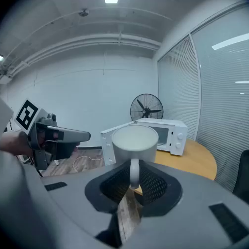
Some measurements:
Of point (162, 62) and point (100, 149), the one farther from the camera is point (100, 149).
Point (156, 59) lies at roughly 150 centimetres from the camera.
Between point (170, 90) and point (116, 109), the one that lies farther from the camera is point (116, 109).
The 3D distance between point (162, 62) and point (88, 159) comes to 283 centimetres.
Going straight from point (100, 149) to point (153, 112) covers 168 centimetres.
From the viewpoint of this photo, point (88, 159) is 155 centimetres away.
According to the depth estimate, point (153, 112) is 146 centimetres from the camera.
